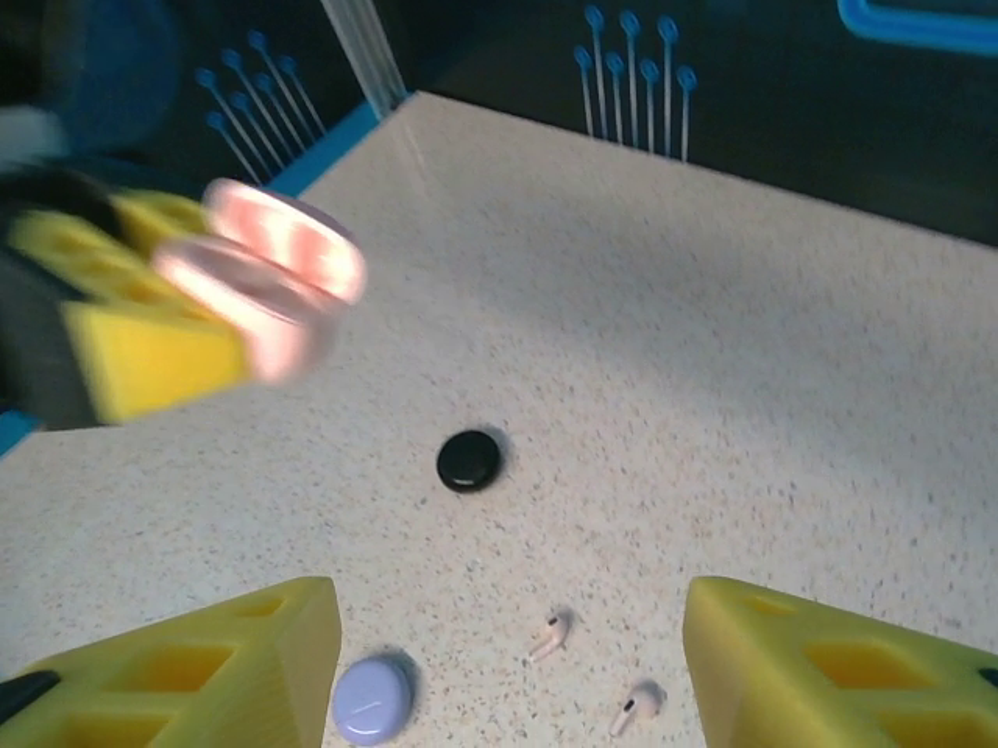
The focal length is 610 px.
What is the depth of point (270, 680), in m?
0.069
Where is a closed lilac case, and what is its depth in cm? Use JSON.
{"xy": [373, 698], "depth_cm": 37.3}
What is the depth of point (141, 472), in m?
0.536
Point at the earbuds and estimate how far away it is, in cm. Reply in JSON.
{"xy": [552, 635], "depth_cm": 37.7}
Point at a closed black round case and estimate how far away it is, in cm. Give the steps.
Location: (470, 460)
Endpoints: (439, 476), (499, 446)
Size in pixels = √((499 − 439)² + (476 − 446)²) = 67 px
Actual size ≈ 4.9 cm
Depth = focal length × actual size / size in pixels = 610 × 4.9 / 67 = 44.6 cm
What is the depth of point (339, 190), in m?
0.700
